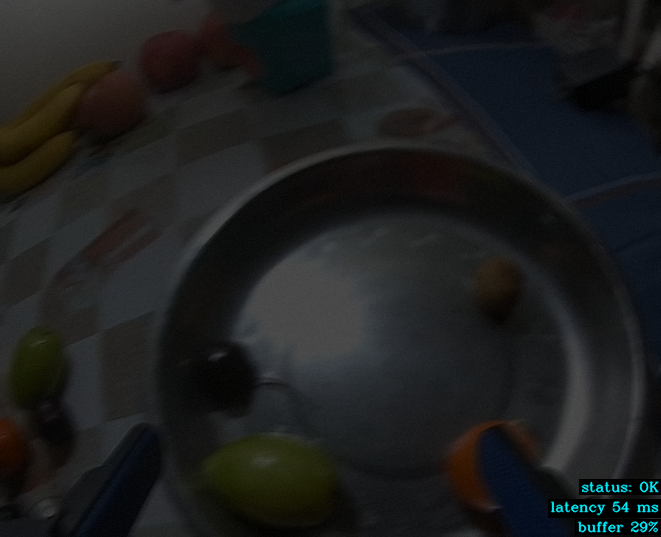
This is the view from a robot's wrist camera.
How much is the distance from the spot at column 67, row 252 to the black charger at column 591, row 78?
Around 46.5 centimetres.
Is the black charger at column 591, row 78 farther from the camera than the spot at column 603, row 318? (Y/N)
Y.
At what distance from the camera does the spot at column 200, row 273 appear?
Around 18.8 centimetres.
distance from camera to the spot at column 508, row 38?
Around 36.3 centimetres.
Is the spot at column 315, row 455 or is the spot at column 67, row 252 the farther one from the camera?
The spot at column 67, row 252.
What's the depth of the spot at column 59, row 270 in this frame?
Around 24.7 centimetres.
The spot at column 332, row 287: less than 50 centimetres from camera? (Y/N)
Y.
